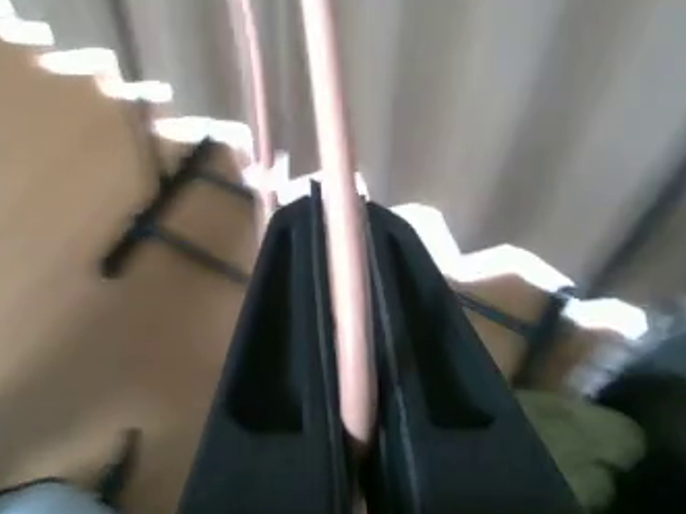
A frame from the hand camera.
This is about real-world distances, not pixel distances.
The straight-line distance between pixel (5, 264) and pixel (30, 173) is 0.20 m.
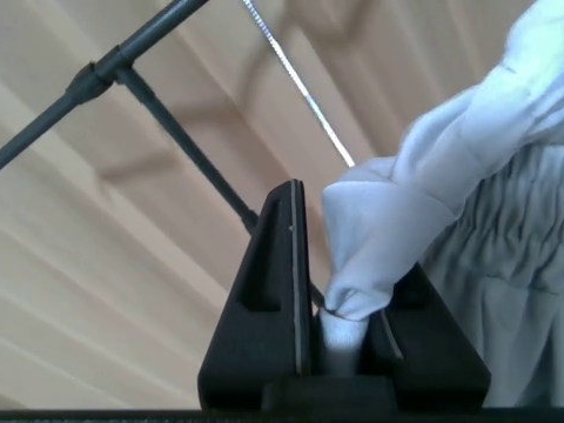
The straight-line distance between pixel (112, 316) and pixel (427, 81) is 0.92 m.
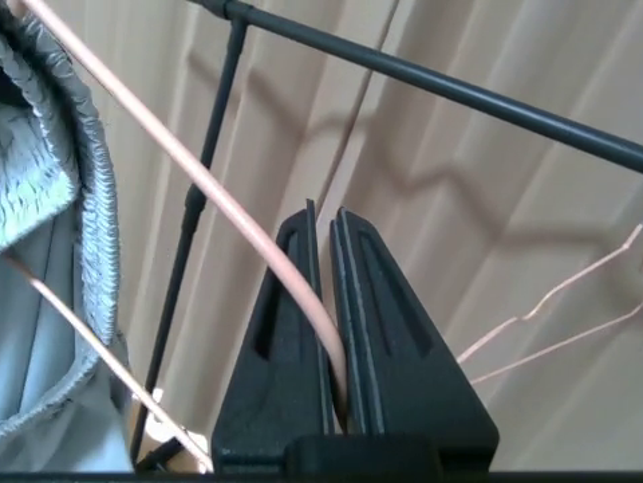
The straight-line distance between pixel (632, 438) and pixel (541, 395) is 0.12 m.
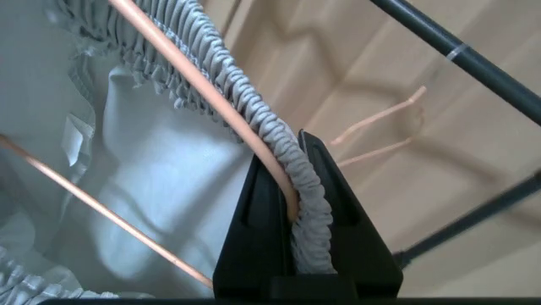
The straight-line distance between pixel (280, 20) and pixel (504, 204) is 0.51 m.
